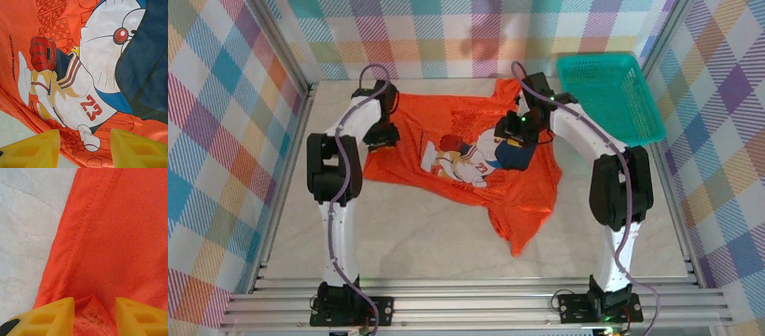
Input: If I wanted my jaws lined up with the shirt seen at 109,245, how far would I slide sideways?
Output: 0.011 m right
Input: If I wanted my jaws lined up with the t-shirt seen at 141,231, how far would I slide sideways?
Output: 0.031 m right
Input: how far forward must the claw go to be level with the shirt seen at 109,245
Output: 0.022 m
